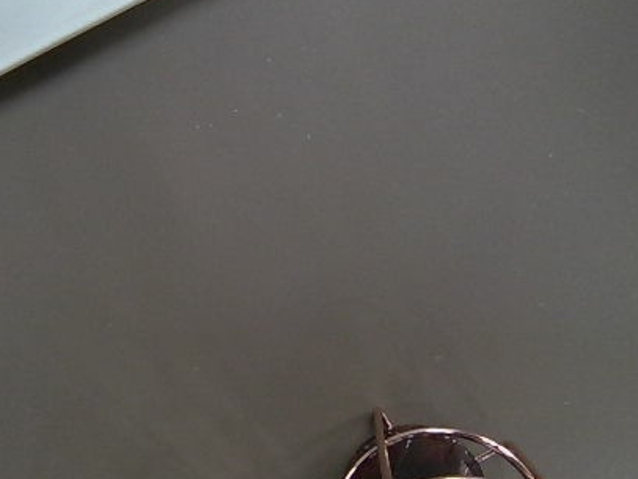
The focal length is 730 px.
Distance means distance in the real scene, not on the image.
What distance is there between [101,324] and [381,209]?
0.465ft

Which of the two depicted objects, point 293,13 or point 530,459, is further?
point 530,459

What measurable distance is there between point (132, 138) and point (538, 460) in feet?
0.80

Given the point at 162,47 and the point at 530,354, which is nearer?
the point at 162,47

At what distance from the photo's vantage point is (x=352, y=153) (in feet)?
1.09

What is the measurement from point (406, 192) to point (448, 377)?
0.09 metres

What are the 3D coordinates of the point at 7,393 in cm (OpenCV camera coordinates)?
(-15.1, 7.5, 33.8)

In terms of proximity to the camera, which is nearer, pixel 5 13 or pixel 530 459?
pixel 5 13

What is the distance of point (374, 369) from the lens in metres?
0.34

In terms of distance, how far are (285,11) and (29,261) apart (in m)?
0.16

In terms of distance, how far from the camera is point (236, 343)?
1.116ft

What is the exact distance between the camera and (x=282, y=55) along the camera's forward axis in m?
0.33

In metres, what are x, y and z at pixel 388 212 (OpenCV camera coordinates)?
(0.031, -0.012, 0.336)

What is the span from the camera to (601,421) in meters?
0.35

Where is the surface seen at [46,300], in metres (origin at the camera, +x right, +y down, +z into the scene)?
(-0.129, 0.029, 0.334)

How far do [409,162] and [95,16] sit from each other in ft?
0.51

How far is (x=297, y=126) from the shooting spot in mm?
331

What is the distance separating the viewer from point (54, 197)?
330 mm

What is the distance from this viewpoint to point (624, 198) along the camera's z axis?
0.34m

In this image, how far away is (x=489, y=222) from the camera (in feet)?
1.11

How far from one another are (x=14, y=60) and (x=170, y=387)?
0.543 ft
